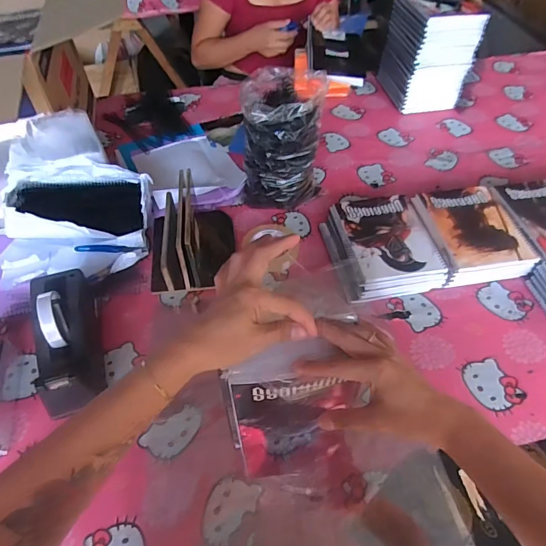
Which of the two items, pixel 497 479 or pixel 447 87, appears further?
pixel 447 87

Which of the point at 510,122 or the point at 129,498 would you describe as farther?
the point at 510,122

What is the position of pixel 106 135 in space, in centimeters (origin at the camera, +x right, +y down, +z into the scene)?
(-43.3, -35.7, 110.4)

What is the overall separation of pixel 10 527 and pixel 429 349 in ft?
1.897

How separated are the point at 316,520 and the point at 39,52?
908 mm

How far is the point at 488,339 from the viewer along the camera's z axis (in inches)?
27.08

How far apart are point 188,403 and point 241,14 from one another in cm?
115.2

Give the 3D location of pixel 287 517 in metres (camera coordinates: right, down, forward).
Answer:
(0.018, 0.304, 0.528)

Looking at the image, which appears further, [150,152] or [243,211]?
[150,152]

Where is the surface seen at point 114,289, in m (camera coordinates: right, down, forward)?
(-0.288, 0.030, 0.769)

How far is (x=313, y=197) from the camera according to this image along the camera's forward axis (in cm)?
91.8

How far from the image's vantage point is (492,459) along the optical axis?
1.168 feet

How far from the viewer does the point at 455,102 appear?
114.7 cm

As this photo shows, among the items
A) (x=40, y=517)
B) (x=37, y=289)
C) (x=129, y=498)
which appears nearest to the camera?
(x=40, y=517)

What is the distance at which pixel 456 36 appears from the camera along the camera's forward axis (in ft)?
3.358

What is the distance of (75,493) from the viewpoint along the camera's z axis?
329 mm

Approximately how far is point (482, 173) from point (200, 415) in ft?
2.702

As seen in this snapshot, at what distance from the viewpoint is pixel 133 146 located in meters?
1.057

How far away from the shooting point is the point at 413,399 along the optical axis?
387 millimetres

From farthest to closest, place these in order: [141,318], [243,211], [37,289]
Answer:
[243,211], [141,318], [37,289]

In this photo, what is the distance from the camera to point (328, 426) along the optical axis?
0.425 meters

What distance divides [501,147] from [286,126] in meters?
0.621

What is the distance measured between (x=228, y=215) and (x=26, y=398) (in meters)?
0.481
